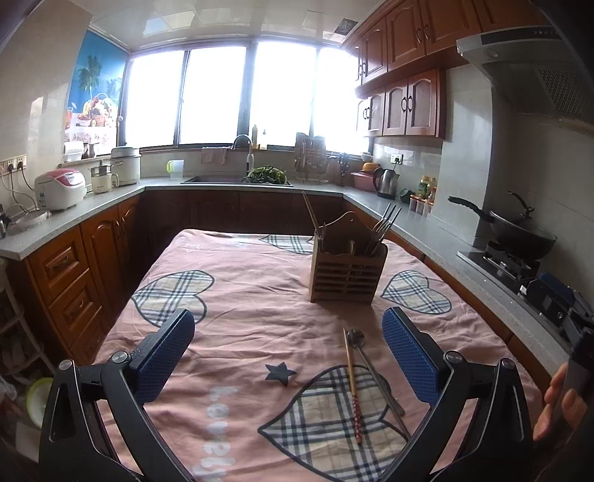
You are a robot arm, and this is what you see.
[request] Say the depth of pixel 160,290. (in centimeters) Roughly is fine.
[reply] About 44 cm.
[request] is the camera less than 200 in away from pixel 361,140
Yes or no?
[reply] Yes.
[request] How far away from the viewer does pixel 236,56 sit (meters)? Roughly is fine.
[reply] About 1.68 m.
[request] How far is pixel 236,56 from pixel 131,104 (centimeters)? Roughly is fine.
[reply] About 122 cm.
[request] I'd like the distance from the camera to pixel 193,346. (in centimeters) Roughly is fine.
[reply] About 32 cm.
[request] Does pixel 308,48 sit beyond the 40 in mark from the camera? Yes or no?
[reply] Yes.
